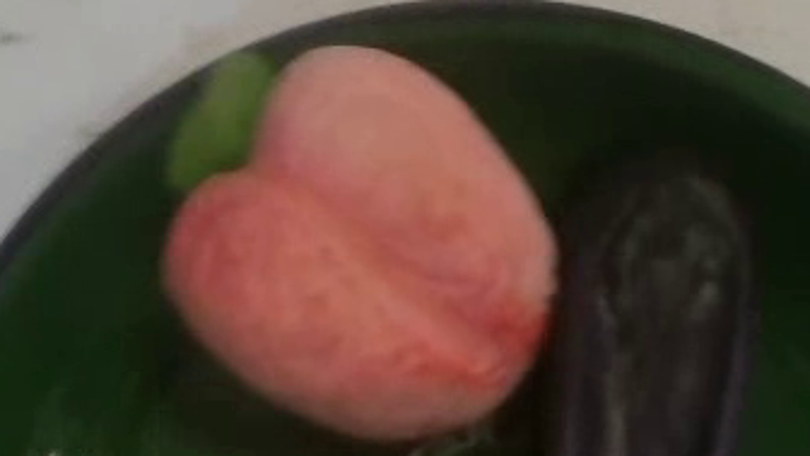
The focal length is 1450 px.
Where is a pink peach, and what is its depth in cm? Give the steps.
Pixel: (362, 271)
Endpoints: (270, 398), (479, 123)
Size in the image = sqrt((479 - 270)^2 + (398 - 123)^2) = 345 px
Physical size: about 6.3 cm
Depth = focal length * physical size / size in the image = 1450 * 6.3 / 345 = 26.5 cm
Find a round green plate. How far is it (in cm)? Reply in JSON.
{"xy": [85, 447], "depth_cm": 31.1}
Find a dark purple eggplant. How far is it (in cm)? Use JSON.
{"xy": [652, 310], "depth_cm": 26.9}
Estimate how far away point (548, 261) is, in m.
0.269
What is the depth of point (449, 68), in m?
0.299
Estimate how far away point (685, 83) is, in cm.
28.8
